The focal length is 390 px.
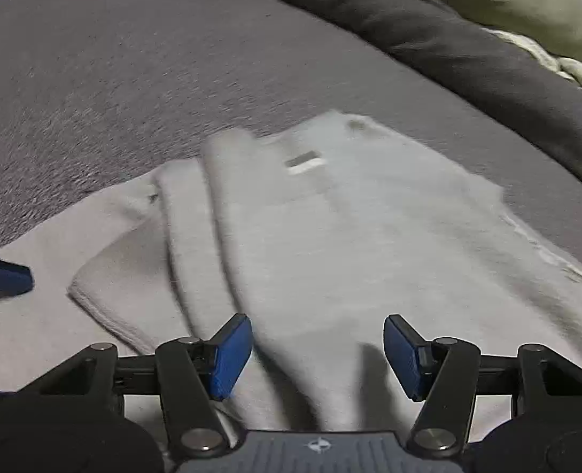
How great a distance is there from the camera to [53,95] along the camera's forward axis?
0.343 metres

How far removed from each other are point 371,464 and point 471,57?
800 mm

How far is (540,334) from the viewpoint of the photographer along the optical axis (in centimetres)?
26.8

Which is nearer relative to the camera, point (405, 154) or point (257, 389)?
point (257, 389)

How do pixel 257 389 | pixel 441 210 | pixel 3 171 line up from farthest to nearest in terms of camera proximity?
pixel 441 210
pixel 3 171
pixel 257 389

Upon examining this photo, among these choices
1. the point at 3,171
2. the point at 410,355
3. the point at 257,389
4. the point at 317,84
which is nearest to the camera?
the point at 410,355

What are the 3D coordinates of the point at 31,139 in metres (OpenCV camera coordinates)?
(-0.224, -0.082, 0.291)

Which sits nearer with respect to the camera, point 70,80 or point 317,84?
point 70,80

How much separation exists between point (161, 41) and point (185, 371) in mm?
517

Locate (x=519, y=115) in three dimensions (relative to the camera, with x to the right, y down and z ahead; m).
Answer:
(0.428, -0.229, 0.658)

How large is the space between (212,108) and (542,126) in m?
0.610

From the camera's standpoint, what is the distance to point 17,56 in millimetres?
382

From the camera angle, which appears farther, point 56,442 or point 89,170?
point 89,170

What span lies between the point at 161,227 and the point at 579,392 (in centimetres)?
23.1

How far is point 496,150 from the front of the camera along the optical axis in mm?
530

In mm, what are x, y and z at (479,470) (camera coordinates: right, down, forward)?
(27, 35, 48)

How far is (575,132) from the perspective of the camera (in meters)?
0.606

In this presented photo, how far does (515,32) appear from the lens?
80.4cm

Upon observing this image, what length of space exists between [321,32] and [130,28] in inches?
13.94

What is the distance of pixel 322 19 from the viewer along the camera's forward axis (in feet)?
2.557

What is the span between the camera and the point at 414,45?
0.715 metres

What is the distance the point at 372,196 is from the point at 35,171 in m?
0.275

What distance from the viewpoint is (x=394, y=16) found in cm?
71.7
